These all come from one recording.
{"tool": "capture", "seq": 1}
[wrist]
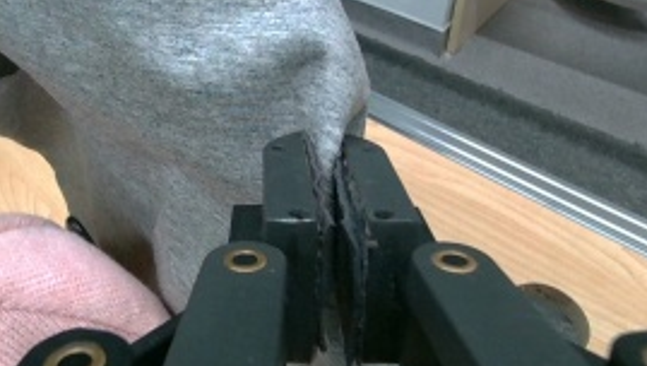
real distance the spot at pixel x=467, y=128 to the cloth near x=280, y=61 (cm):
124
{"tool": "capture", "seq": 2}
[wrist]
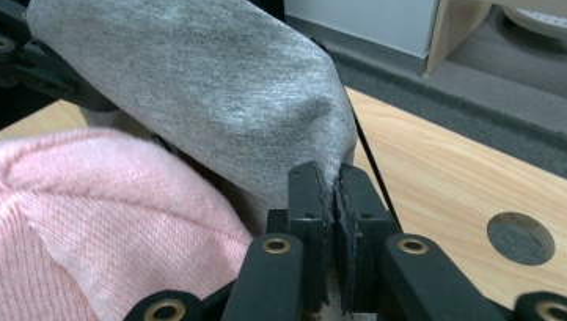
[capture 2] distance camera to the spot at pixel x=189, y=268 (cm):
11
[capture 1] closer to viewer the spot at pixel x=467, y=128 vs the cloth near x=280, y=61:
cloth near x=280, y=61
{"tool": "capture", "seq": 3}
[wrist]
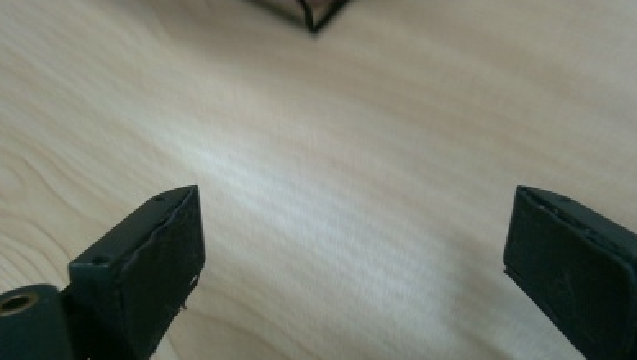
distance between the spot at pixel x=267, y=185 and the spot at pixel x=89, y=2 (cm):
15
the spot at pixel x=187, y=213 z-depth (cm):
9
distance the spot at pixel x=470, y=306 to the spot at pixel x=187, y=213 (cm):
9
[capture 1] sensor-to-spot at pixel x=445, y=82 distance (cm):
141
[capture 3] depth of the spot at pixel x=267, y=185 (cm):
13
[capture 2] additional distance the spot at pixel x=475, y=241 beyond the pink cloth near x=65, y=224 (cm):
18
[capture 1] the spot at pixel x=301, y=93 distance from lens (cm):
12
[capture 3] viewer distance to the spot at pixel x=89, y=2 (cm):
19
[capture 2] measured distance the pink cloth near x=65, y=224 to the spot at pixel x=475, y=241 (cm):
28
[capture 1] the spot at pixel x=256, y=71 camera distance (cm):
12
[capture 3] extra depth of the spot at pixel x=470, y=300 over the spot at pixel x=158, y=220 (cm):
3
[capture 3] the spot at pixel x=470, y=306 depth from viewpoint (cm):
11
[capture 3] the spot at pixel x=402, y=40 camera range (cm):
16
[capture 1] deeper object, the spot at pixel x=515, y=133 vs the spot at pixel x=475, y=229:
spot at pixel x=515, y=133
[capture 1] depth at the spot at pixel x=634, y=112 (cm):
132
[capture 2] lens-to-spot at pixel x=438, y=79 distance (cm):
135
